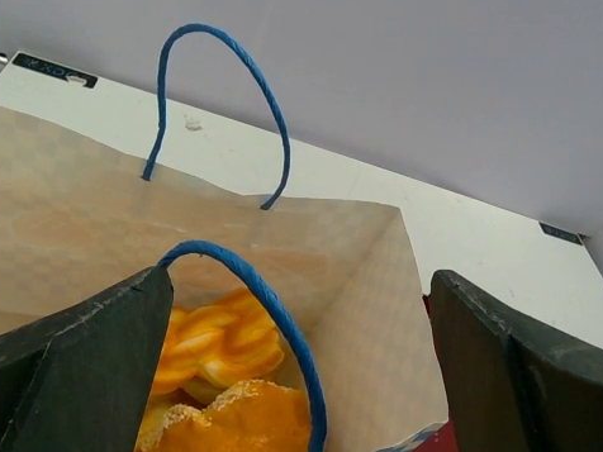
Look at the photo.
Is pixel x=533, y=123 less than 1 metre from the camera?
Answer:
Yes
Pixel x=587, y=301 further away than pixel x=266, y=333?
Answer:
Yes
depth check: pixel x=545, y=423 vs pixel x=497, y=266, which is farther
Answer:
Pixel x=497, y=266
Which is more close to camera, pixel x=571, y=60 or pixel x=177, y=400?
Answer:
Pixel x=177, y=400
